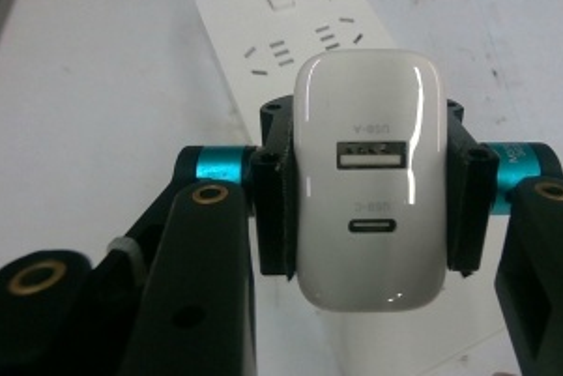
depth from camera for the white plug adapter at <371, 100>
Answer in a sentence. Its depth is about 90 millimetres.
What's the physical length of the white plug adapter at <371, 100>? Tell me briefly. Roughly 58 millimetres at its longest.
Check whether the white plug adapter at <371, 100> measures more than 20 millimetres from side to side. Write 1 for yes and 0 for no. 1
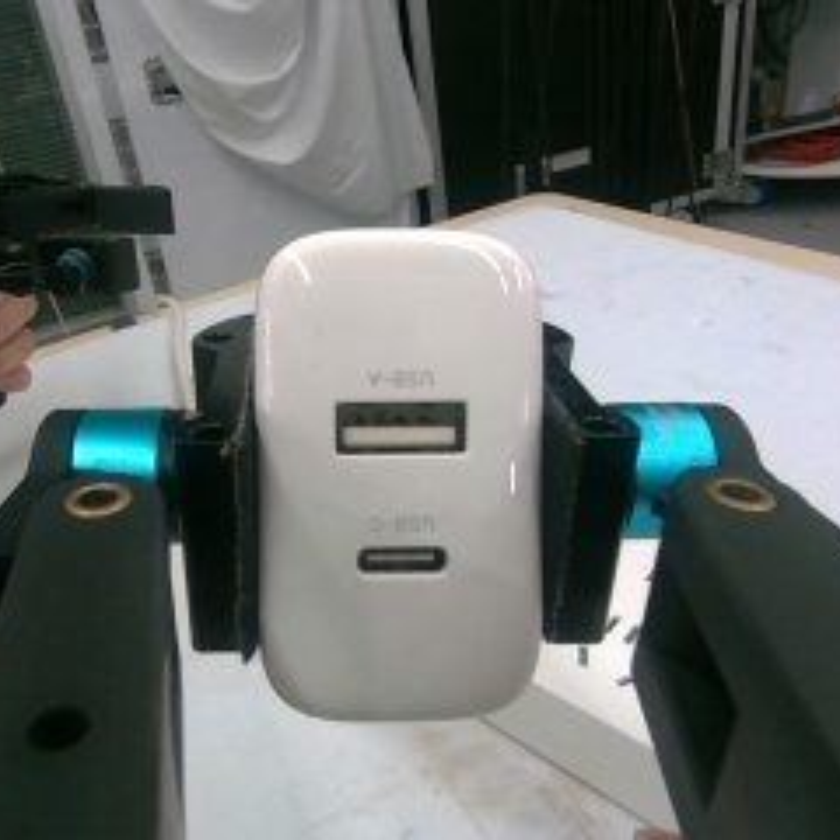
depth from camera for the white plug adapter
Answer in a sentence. Its depth is about 85 millimetres.
